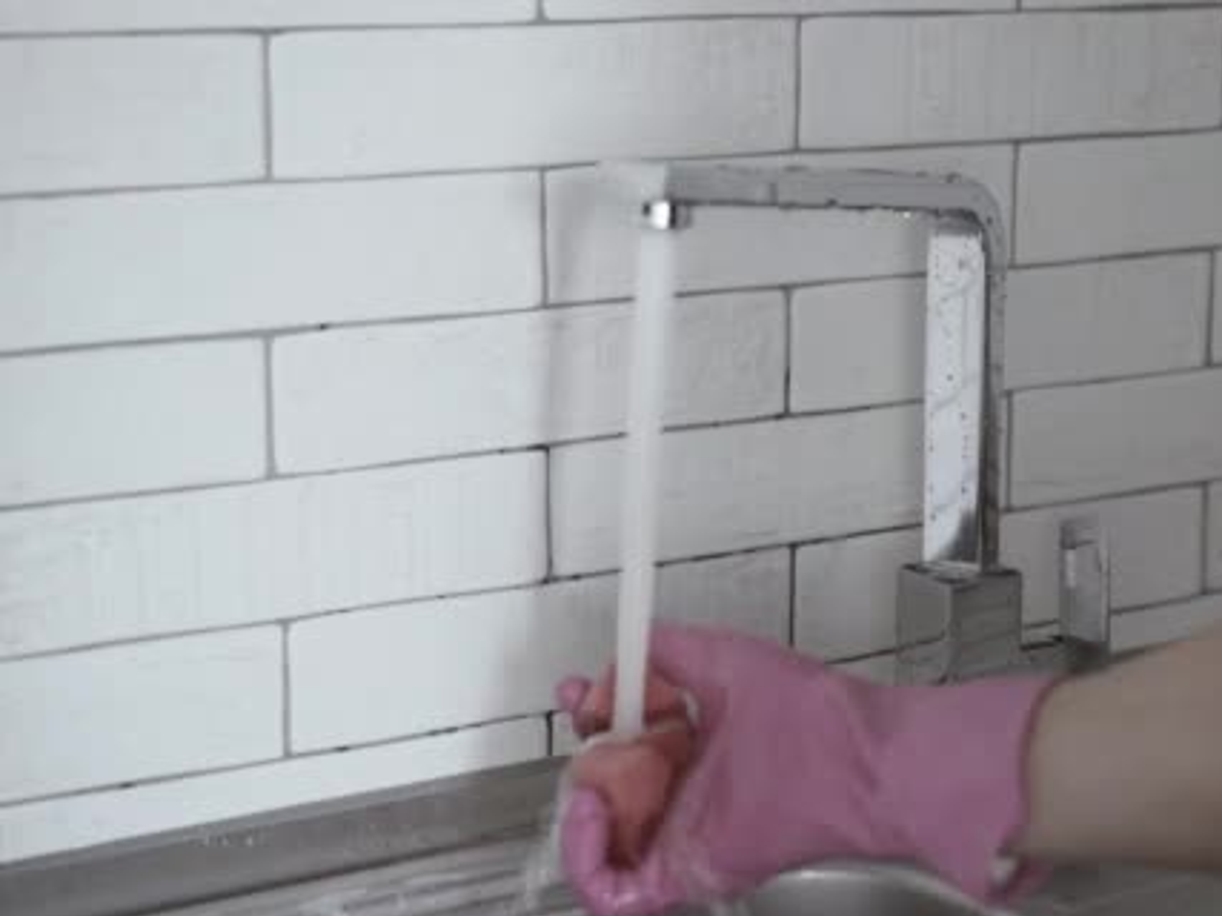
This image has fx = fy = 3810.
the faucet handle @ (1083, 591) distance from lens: 6 feet
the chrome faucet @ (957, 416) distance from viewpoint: 6 feet
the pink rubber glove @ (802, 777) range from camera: 5 feet
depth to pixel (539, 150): 6 feet
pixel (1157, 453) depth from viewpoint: 7 feet
